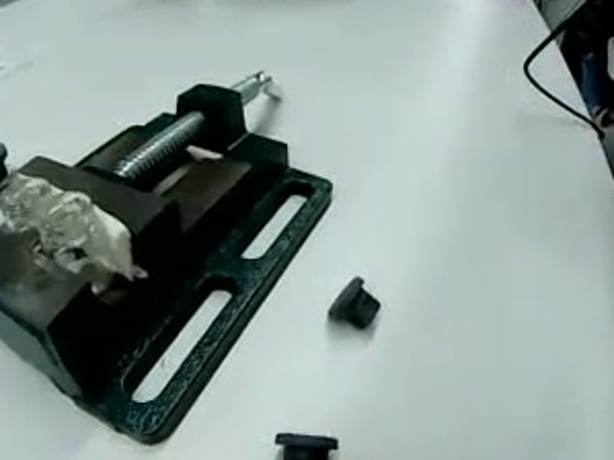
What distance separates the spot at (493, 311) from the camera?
6.9 inches

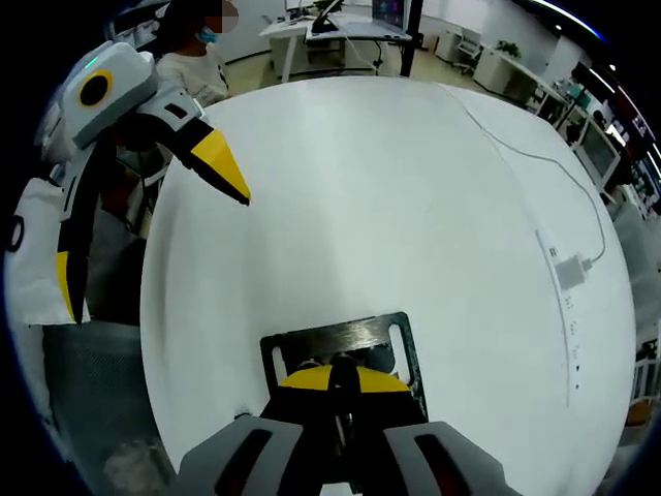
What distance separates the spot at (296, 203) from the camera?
9.4 inches

